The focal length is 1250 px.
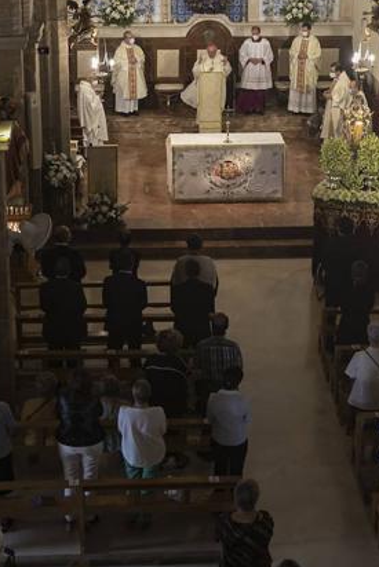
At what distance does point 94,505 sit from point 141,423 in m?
0.71

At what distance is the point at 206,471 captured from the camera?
11053 millimetres

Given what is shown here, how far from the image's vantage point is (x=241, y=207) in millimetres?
17226

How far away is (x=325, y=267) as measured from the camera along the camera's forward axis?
13227 mm

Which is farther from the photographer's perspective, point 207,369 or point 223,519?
point 207,369

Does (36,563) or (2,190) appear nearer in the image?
(36,563)

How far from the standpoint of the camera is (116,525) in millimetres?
10051

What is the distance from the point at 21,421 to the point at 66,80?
822cm

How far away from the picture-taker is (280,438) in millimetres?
11494

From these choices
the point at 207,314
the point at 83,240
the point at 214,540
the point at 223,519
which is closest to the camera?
the point at 223,519

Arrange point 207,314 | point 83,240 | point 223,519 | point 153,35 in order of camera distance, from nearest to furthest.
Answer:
point 223,519 < point 207,314 < point 83,240 < point 153,35

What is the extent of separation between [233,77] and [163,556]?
14259 mm

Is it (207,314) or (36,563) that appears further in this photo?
(207,314)

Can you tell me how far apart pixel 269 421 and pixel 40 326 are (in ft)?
11.2

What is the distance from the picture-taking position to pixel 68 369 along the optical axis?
1191cm

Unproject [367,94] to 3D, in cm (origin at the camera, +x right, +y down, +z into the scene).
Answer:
(294, -314, 2065)

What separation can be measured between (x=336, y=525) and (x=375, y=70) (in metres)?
11.6

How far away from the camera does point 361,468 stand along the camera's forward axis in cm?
1068

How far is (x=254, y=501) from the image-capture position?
7.89 m

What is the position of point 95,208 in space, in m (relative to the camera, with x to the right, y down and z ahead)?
(-1.21, -0.97, 16.15)

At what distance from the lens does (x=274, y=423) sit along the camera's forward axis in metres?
11.8

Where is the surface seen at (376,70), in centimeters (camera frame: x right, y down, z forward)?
(302, -343, 2009)

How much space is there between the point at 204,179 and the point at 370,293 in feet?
18.3
